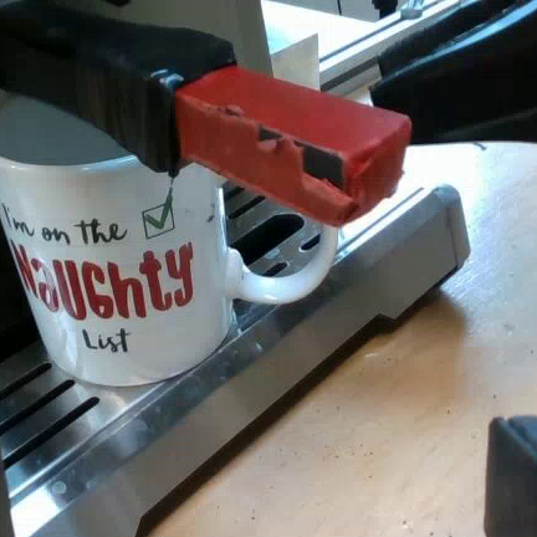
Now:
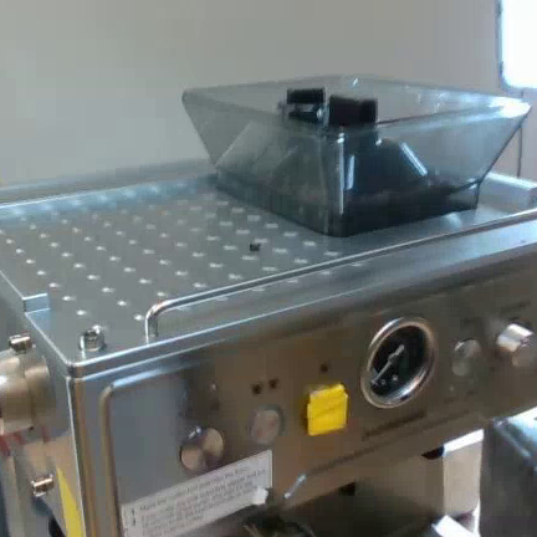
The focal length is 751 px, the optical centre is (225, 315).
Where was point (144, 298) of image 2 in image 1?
out of view
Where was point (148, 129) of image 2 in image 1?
out of view
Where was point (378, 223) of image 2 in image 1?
out of view
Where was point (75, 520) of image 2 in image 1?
out of view
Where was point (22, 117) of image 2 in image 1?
out of view
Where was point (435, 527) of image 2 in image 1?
hidden
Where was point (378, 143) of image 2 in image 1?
out of view
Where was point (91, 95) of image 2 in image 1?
out of view
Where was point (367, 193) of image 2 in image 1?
out of view
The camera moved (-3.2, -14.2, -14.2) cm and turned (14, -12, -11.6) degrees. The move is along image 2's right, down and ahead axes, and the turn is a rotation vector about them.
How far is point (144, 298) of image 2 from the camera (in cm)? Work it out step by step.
Same point in image 1: out of view, so can't triangulate
Estimated depth ~ 31.6 cm
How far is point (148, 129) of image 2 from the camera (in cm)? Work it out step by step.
Same point in image 1: out of view, so can't triangulate
Estimated depth ~ 101.4 cm
